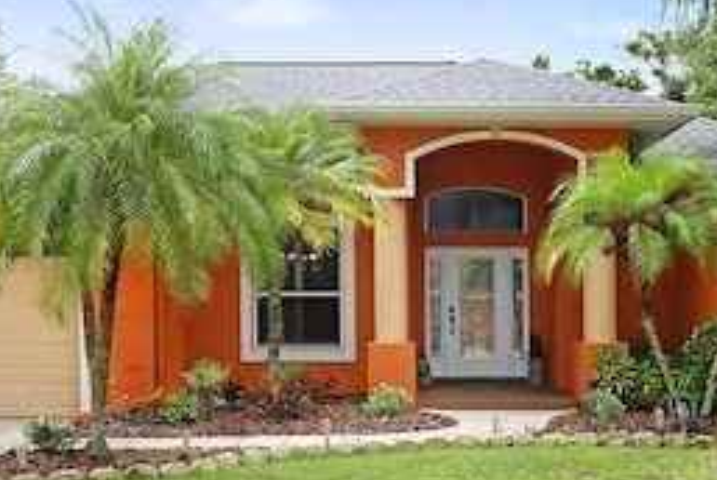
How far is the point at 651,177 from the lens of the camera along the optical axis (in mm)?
10932

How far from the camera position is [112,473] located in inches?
354

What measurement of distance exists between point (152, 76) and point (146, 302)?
18.5ft

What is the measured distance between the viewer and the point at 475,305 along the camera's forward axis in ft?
52.5

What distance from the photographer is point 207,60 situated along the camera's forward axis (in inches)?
375

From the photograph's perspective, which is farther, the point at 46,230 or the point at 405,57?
the point at 405,57

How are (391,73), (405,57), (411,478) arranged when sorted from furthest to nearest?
1. (405,57)
2. (391,73)
3. (411,478)

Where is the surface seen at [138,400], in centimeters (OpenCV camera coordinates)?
(-288, 211, 1387)

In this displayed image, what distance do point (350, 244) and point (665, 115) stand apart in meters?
4.52

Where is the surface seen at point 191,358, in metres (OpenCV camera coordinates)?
(-2.33, 1.67, 14.82)

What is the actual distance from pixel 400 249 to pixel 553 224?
2574mm

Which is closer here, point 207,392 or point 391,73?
point 207,392

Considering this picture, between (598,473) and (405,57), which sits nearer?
(598,473)

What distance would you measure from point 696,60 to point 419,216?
13.5m

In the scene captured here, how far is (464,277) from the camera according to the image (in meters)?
16.0

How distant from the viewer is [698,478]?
849 centimetres

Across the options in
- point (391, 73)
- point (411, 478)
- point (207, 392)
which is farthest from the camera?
point (391, 73)

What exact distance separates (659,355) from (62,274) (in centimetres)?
649

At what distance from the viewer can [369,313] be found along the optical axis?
14.8 m

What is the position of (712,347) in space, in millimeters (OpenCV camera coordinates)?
(4131, 1258, 12293)

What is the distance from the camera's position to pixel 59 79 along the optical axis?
9227 millimetres

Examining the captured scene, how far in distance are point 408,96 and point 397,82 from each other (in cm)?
207

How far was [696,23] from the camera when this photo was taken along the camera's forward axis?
9.01 metres
